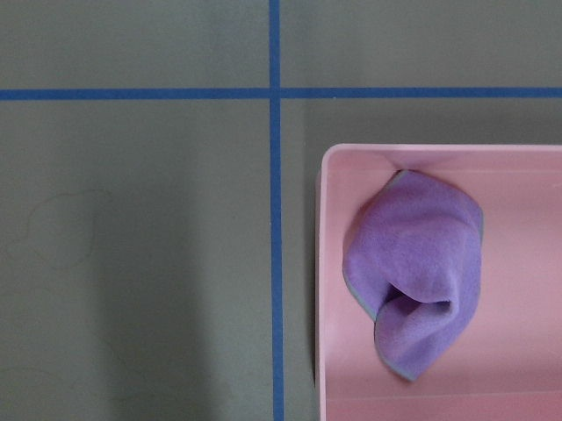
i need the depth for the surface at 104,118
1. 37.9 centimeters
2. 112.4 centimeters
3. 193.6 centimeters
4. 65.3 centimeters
1
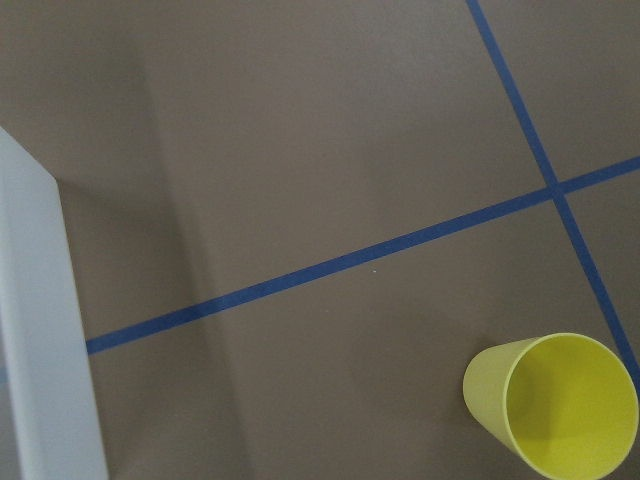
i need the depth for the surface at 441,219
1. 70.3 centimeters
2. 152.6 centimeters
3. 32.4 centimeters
3
